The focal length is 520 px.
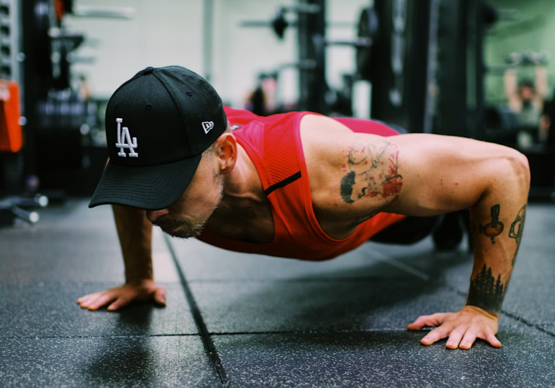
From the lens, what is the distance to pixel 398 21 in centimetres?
384

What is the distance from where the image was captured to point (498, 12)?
424 centimetres

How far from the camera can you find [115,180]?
0.89 m

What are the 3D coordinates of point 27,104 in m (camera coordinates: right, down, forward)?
(-1.74, -0.63, 3.60)

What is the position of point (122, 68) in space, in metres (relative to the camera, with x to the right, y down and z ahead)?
(-0.29, -0.24, 0.97)

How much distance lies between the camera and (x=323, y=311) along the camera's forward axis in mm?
1341

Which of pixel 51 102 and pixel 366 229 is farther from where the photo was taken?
pixel 51 102

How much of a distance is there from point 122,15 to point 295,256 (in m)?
3.27

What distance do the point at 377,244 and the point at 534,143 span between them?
4.57 meters

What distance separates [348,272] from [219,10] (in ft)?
22.0

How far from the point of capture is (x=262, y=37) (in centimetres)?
795

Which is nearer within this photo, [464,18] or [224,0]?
[464,18]

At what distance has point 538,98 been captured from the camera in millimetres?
6047

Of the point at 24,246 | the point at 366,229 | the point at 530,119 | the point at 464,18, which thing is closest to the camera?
the point at 366,229

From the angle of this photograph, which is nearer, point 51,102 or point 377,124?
point 377,124

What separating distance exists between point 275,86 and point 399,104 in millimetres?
3133

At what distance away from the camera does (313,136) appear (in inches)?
42.4

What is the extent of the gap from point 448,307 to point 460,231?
2.99 ft

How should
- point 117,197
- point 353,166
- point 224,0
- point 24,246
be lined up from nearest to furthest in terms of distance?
point 117,197 < point 353,166 < point 24,246 < point 224,0

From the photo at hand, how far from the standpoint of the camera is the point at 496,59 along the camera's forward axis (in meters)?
8.67

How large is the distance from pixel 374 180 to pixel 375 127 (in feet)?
1.05

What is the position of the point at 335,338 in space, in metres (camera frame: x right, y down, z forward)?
(0.13, 0.32, 1.13)

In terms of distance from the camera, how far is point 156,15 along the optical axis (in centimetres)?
738
